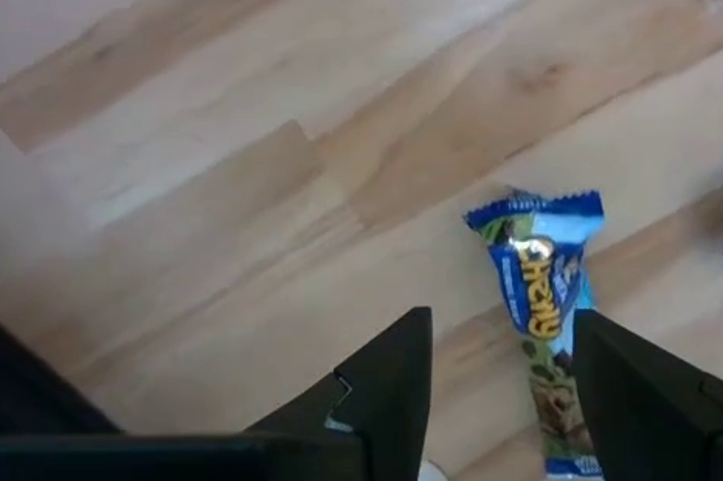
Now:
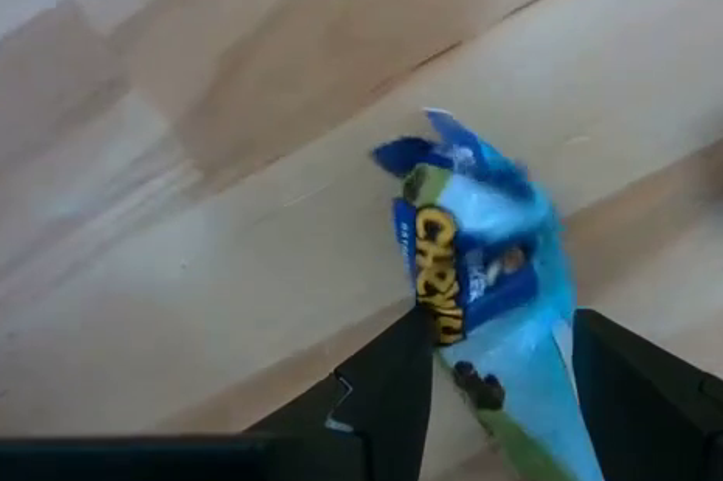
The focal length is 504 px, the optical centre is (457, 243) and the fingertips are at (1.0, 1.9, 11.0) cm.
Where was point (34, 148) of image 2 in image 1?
[255, 211]
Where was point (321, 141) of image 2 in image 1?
[440, 206]
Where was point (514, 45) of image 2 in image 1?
[572, 141]
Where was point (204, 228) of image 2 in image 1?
[359, 263]
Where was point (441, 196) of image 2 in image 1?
[533, 230]
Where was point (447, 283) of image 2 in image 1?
[546, 290]
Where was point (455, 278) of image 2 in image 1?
[549, 287]
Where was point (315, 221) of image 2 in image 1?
[430, 259]
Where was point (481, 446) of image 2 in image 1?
[533, 419]
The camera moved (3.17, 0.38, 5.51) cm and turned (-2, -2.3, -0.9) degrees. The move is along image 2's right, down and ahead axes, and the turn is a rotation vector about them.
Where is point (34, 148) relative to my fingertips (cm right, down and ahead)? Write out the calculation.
In image 1: (255, 211)
Lens distortion: small
With the camera's turn undone = (255, 211) rotated by (2, 2.3, 0.9) degrees = (278, 191)
Parallax in x = 278 − 34 = 244 px
Pixels from centre = 278 − 457 = -179 px
Depth = (focal length × move right − pixels from centre × move ahead) ÷ parallax = (504 × 3.17 − (-179) × 5.51) ÷ 244 = (1597.68 − (-986.29)) ÷ 244 = 2583.97 ÷ 244 = 10.6 cm
Right of the camera = (x − centre x) × depth ÷ focal length = (34 − 457) × 10.6 ÷ 504 = -8.9 cm
Down from the camera = (y − centre y) × depth ÷ focal length = (148 − 243) × 10.6 ÷ 504 = -2.0 cm
From the fingertips = (right, down, depth) − fingertips = (-8.9, -2.0, 10.6) − (1.0, 1.9, 11.0) = (-9.9, -3.9, -0.4) cm
Would the fingertips close on that exact spot? no
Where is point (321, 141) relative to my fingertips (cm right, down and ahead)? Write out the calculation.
In image 1: (440, 206)
Lens distortion: small
With the camera's turn undone = (440, 206) rotated by (2, 2.3, 0.9) degrees = (461, 188)
Parallax in x = 461 − 321 = 140 px
Pixels from centre = 461 − 457 = 4 px
Depth = (focal length × move right − pixels from centre × move ahead) ÷ parallax = (504 × 3.17 − 4 × 5.51) ÷ 140 = (1597.68 − 22.04) ÷ 140 = 1575.64 ÷ 140 = 11.3 cm
Right of the camera = (x − centre x) × depth ÷ focal length = (321 − 457) × 11.3 ÷ 504 = -3.0 cm
Down from the camera = (y − centre y) × depth ÷ focal length = (141 − 243) × 11.3 ÷ 504 = -2.3 cm
From the fingertips = (right, down, depth) − fingertips = (-3.0, -2.3, 11.3) − (1.0, 1.9, 11.0) = (-4.0, -4.2, 0.3) cm
Would the fingertips close on that exact spot? no
